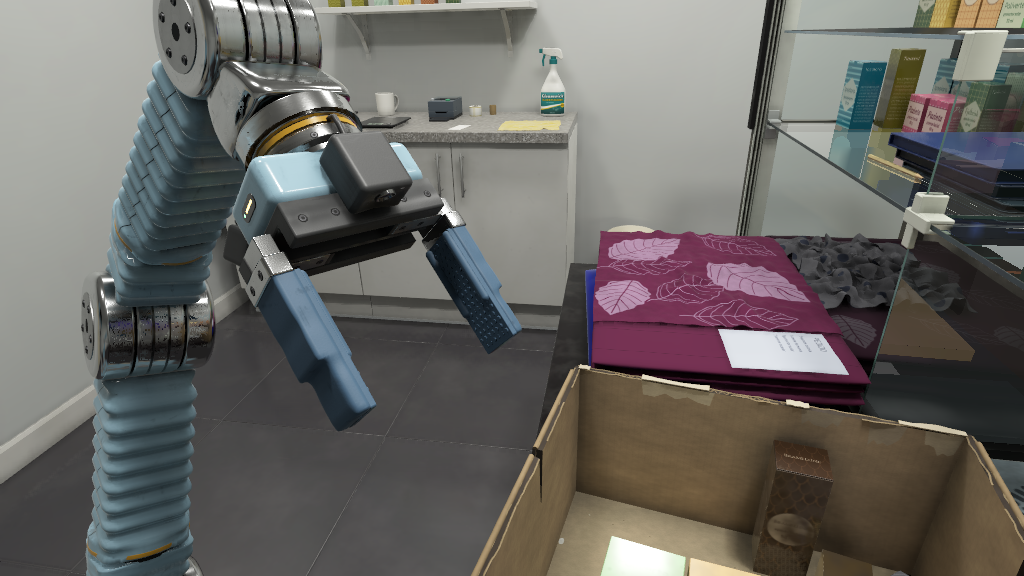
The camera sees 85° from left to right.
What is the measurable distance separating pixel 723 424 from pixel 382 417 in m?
1.54

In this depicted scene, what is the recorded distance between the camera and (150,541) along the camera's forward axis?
550 mm

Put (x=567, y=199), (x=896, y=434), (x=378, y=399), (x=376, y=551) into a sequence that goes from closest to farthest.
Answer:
(x=896, y=434)
(x=376, y=551)
(x=378, y=399)
(x=567, y=199)

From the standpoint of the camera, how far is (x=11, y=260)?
5.566 feet

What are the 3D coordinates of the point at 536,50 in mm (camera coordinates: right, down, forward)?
(107, -1034, 2420)

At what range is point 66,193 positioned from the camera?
1858 millimetres

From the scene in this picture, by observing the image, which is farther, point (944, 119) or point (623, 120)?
point (623, 120)

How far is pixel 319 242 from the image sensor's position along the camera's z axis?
290mm

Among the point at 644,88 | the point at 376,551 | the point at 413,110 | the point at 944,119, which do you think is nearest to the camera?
the point at 944,119

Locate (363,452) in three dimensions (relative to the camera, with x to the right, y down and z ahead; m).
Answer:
(-0.474, 0.525, 1.776)

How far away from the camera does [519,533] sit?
45.6 centimetres

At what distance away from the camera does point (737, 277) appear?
3.339 ft

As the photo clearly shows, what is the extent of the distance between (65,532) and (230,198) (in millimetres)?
1651

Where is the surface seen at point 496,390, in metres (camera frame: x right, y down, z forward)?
(-0.058, 0.380, 2.063)

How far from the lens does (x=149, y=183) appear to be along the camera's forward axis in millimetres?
395

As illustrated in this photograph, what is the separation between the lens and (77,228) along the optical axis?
6.243ft

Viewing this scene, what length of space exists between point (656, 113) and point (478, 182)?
0.89 meters

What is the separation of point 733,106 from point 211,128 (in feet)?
7.96

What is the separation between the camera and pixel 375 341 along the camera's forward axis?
7.910 ft

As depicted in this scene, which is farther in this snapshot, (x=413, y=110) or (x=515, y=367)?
(x=413, y=110)

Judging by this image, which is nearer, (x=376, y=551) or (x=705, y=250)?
(x=705, y=250)

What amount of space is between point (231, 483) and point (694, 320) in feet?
4.85

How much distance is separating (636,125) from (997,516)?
2.25m
